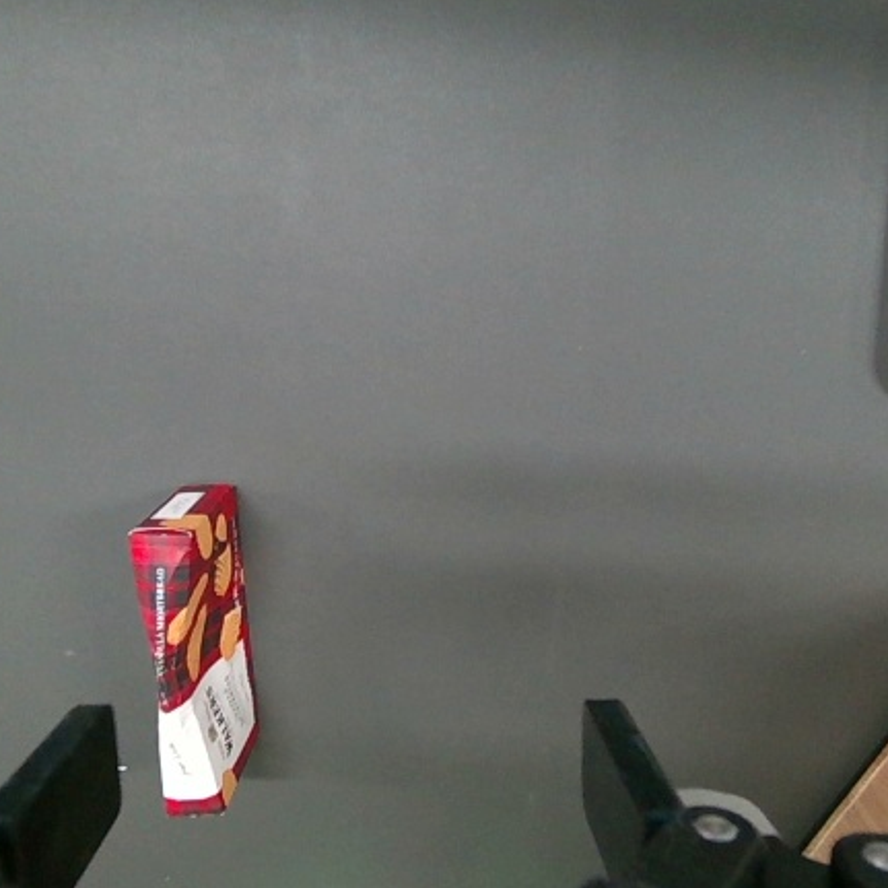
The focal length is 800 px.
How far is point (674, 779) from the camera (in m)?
0.652
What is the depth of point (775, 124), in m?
0.531
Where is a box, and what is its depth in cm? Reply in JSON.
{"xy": [184, 547], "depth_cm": 50.6}
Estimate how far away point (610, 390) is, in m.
0.577
